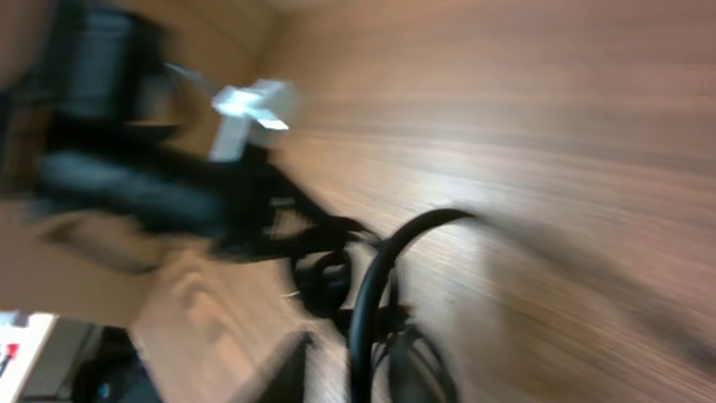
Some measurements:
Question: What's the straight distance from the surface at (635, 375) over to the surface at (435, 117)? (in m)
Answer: 0.330

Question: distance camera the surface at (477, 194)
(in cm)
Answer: 42.7

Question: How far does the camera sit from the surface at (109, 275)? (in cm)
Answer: 81.2

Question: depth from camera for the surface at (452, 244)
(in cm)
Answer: 42.5

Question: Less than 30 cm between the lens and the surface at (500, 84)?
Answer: No.

